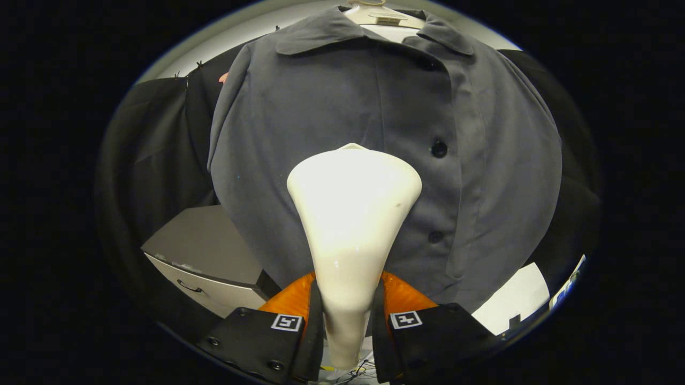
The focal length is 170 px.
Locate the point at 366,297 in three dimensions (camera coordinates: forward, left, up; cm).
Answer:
(10.0, -1.3, -8.3)

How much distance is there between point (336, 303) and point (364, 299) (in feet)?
0.065

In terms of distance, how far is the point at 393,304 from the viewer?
8.5 cm

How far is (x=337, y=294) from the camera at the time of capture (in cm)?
10.0

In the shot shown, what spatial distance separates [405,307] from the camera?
8.1cm

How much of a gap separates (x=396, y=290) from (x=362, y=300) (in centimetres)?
2.6

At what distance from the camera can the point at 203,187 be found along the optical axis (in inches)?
30.40

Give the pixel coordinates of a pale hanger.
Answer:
(375, 14)

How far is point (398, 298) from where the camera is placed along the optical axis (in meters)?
0.091

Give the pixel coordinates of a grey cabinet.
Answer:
(203, 256)

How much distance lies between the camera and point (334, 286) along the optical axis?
4.03 inches

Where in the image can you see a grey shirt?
[331,118]

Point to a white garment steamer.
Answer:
[353,213]

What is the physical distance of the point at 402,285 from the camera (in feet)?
0.354

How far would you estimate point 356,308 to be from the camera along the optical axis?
0.097m

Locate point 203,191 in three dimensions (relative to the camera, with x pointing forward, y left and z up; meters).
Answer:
(0.777, 0.881, 0.021)

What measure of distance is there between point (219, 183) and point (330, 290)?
171 mm
